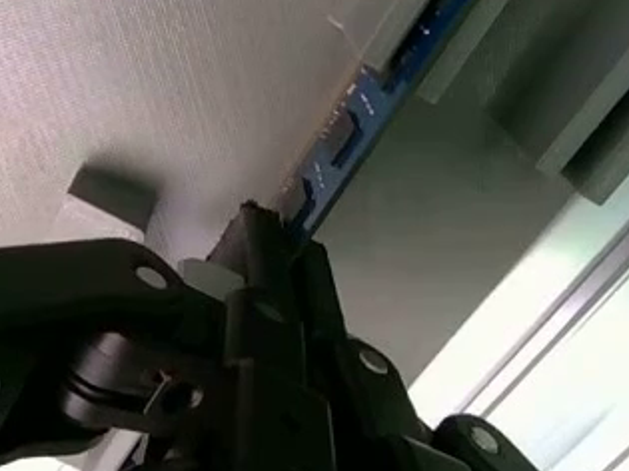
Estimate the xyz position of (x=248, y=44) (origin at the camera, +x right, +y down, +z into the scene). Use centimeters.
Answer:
(-1.2, -3.5, 15.0)

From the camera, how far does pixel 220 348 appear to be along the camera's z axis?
0.367 feet

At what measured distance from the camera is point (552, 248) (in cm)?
17.8

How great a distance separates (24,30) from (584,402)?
5.96 inches

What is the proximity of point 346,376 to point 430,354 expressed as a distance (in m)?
0.064

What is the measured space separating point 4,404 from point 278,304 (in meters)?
0.046

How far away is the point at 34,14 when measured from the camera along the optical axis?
14.3 cm

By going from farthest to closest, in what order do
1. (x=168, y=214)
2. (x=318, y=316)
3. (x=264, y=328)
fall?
(x=168, y=214) > (x=318, y=316) > (x=264, y=328)

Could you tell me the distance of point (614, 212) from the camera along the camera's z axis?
176mm

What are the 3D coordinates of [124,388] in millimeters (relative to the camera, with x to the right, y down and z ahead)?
(-27, 21, 108)

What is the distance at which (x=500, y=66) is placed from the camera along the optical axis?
6.11 inches

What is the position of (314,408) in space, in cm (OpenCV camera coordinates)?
(0.0, 2.2, 10.0)

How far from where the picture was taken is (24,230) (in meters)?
0.160

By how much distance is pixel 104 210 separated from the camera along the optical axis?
0.150 m

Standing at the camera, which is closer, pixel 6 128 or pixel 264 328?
pixel 264 328

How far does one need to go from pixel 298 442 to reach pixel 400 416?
0.031 m

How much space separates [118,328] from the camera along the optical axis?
4.18 inches

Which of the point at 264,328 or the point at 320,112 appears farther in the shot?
the point at 320,112

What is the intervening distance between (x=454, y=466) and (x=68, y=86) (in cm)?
9.8

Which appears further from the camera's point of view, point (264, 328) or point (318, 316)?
point (318, 316)

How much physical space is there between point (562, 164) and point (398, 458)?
63 mm

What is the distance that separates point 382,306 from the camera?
0.579 feet

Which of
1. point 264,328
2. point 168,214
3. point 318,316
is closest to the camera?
point 264,328
